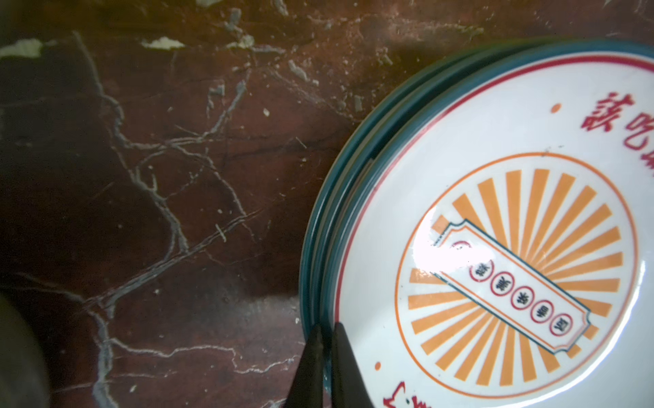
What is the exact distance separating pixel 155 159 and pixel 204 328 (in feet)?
0.27

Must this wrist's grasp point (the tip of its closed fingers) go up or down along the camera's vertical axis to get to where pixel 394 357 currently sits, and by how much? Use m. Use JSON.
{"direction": "down", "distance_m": 0.022}

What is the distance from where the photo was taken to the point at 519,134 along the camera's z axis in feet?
0.32

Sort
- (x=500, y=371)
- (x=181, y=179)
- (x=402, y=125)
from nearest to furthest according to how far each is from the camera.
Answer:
(x=402, y=125) → (x=181, y=179) → (x=500, y=371)

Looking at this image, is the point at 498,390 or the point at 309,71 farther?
the point at 498,390

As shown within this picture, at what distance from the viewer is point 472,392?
127 millimetres

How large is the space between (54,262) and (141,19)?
107 millimetres

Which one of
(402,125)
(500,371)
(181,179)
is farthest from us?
(500,371)

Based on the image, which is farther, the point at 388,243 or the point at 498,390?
the point at 498,390

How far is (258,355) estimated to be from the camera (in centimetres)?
12.8

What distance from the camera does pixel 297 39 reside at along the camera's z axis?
104 mm

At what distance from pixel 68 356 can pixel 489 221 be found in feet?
0.70

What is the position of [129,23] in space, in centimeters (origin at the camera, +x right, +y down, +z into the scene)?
(-8.0, -6.9, 9.3)

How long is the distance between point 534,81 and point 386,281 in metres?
0.10

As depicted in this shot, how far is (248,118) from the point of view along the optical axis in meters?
0.11

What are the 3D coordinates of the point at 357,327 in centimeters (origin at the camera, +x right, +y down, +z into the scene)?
(1.4, 5.3, 10.5)

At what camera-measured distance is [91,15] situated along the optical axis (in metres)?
0.09

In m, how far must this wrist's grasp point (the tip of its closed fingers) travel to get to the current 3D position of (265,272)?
0.04

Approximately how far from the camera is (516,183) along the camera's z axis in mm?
108

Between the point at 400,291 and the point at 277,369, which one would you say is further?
the point at 277,369

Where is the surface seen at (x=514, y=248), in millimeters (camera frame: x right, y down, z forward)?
(95, 21, 116)

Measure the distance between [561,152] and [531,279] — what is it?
0.201 feet

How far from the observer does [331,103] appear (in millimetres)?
111

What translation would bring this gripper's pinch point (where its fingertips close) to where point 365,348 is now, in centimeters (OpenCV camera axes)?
(1.9, 1.3, 1.4)

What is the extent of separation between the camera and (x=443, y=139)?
0.09m

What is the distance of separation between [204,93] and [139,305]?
0.10 meters

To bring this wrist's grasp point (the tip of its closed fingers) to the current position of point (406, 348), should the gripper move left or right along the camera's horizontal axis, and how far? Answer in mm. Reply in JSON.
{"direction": "right", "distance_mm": 41}
